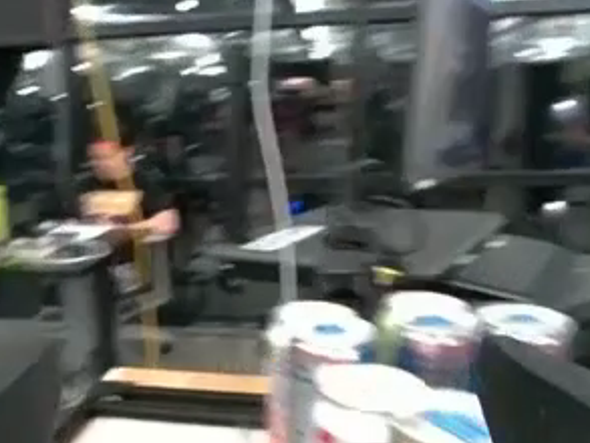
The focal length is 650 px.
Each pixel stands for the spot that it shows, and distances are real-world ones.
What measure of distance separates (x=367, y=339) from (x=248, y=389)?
0.60 m

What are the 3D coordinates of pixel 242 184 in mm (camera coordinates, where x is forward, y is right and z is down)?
(3556, -296, -200)

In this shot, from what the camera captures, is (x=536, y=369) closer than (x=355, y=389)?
Yes

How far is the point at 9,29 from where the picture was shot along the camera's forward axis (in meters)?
3.41

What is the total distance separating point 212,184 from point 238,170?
0.17 metres

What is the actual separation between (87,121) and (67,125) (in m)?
0.12

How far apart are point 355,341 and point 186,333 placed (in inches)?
124.31

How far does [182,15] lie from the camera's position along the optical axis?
3566mm

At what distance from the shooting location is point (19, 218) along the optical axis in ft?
8.65

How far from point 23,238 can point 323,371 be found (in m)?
2.36

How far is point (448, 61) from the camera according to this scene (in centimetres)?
116.9

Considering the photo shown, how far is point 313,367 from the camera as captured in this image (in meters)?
0.37

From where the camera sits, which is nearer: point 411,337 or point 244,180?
point 411,337

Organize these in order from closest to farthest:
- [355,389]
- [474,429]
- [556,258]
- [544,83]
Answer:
[474,429] < [355,389] < [556,258] < [544,83]

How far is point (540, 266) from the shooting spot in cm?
129.4

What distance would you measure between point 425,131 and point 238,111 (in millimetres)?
2584

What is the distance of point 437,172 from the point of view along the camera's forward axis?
118.5cm

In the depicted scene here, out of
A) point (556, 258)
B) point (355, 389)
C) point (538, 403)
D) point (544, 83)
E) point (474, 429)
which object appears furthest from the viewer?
point (544, 83)

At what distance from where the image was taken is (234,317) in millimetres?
3553

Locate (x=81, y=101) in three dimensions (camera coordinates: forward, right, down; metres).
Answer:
(3.577, -1.208, -0.676)

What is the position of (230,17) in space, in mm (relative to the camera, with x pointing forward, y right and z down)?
(3553, -360, -1102)

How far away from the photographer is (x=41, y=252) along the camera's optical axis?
90.33 inches
